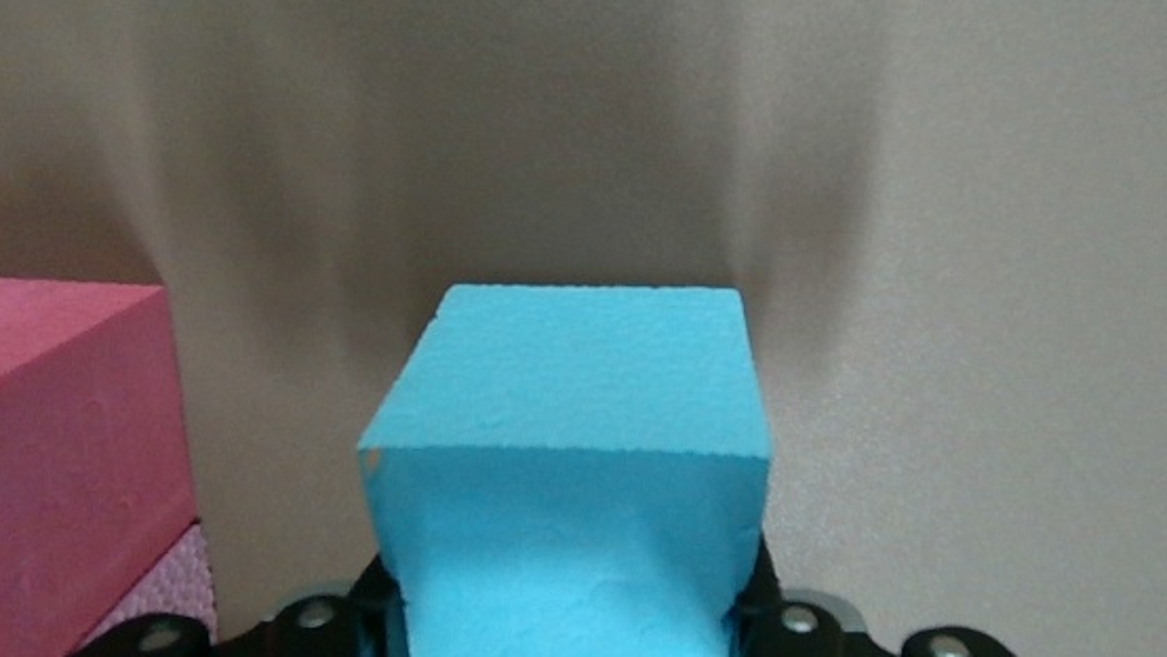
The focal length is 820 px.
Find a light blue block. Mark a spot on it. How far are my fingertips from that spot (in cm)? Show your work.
Where the fingertips would meet: pixel (583, 572), depth ≈ 16.4 cm
Light blue block: pixel (565, 449), depth ≈ 11.3 cm
Ahead = object depth − fingertip depth = 11.3 − 16.4 = -5.1 cm
Right of the fingertips ≈ 0.1 cm
Down from the fingertips ≈ -3.7 cm
Straight-line distance = √(ahead² + right² + down²) = √((-5.1)² + 0.1² + (-3.7)²) = 6.3 cm
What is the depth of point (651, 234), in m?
0.168
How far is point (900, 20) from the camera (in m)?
0.154
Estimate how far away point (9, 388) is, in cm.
13.6
